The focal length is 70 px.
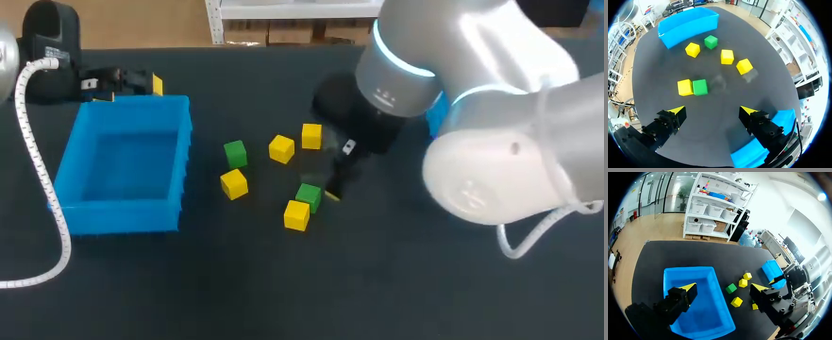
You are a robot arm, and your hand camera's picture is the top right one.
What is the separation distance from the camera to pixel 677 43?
218mm

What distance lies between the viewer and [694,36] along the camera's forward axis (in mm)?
233

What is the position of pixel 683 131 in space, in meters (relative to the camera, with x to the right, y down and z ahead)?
(-0.084, 0.128, 0.148)

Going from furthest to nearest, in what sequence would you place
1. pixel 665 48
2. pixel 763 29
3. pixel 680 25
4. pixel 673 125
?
1. pixel 763 29
2. pixel 665 48
3. pixel 680 25
4. pixel 673 125

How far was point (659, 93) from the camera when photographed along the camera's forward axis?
0.563 ft

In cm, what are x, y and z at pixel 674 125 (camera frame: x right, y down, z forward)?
(-4.7, 5.1, 6.5)

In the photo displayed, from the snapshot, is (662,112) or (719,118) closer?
(662,112)

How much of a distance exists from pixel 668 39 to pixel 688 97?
0.20 metres

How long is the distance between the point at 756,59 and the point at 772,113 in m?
0.18

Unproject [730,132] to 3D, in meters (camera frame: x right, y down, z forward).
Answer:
(0.038, 0.129, 0.151)

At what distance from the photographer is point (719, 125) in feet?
0.51

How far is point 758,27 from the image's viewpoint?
1.37 m

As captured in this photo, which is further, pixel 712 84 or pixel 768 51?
pixel 768 51

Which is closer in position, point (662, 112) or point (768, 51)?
point (662, 112)

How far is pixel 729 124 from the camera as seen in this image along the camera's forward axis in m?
0.16

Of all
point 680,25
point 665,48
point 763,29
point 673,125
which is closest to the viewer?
point 673,125

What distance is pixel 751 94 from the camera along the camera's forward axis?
179 mm

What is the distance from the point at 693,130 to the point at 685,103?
0.07m

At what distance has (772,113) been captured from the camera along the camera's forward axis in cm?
16.4

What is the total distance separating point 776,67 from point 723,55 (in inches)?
8.38

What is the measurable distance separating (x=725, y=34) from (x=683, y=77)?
0.22 meters

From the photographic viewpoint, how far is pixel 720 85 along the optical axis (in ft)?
0.61

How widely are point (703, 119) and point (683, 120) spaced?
0.262ft
